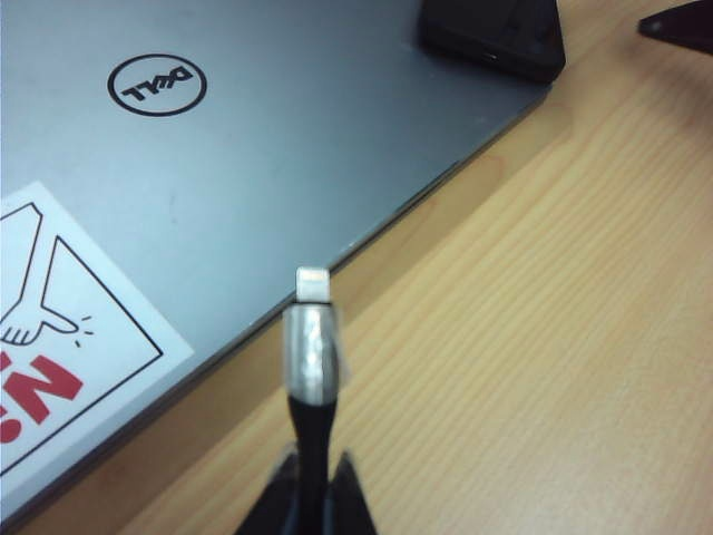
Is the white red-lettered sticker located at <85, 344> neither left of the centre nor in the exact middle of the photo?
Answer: no
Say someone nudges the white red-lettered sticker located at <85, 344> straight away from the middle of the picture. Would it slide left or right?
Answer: left
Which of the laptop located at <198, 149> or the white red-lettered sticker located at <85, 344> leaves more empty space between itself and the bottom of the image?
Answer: the laptop
